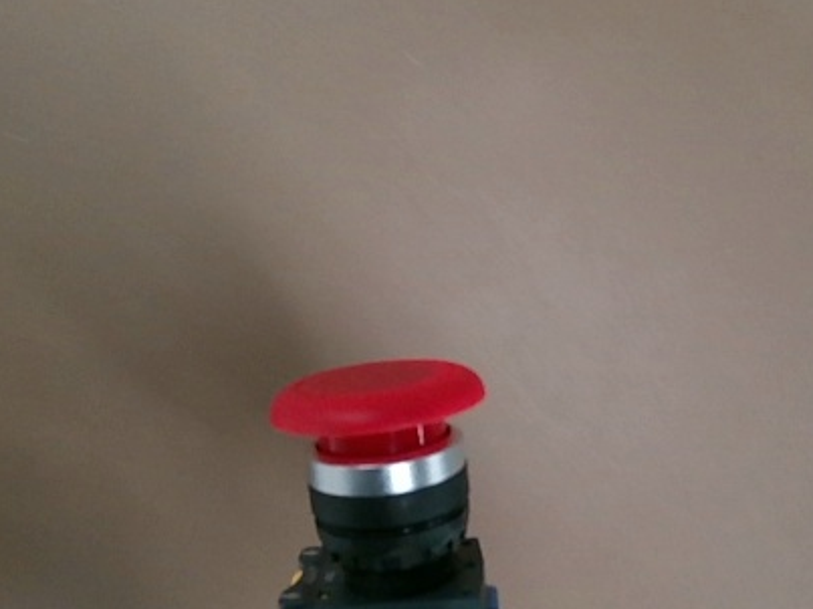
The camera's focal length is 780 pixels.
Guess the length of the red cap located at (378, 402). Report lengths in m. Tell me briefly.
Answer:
I'd put the red cap located at (378, 402) at 0.037 m.
